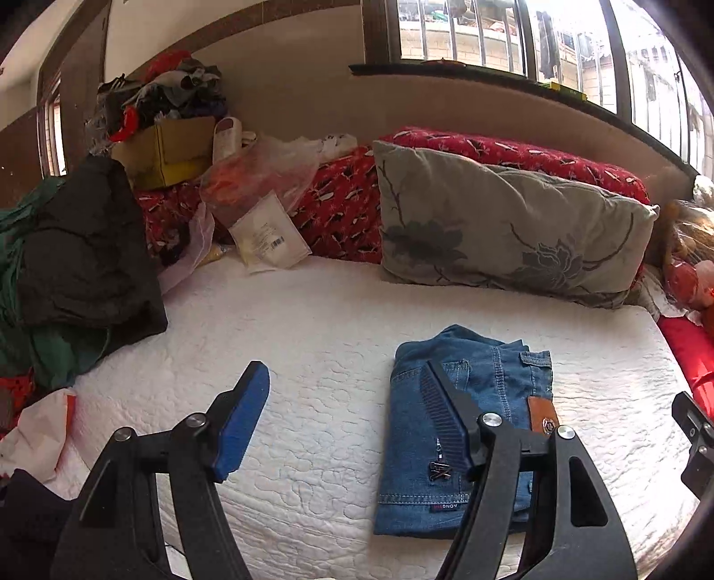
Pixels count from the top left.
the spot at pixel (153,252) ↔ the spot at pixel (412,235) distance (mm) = 692
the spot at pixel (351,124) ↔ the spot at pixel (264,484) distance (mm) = 848
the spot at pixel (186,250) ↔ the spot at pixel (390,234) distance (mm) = 475
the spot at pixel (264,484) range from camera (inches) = 8.5
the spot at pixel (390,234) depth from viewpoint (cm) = 52.3
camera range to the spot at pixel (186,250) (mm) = 582
